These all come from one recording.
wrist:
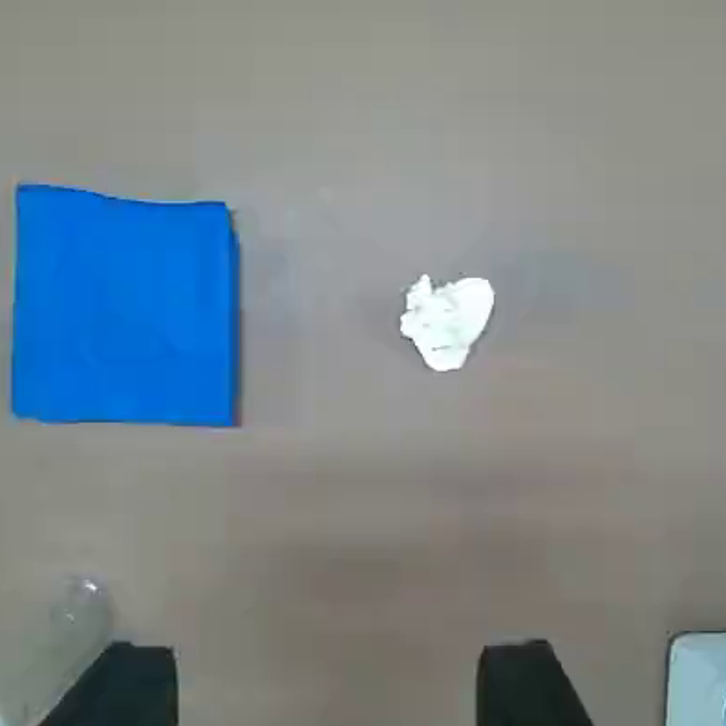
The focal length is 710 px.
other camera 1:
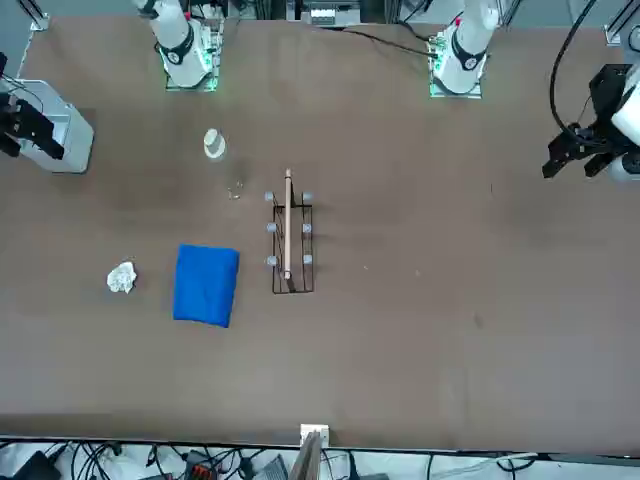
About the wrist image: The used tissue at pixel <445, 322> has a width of 7.3 centimeters.
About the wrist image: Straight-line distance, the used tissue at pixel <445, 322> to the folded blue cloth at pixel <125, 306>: 27.0 centimeters.
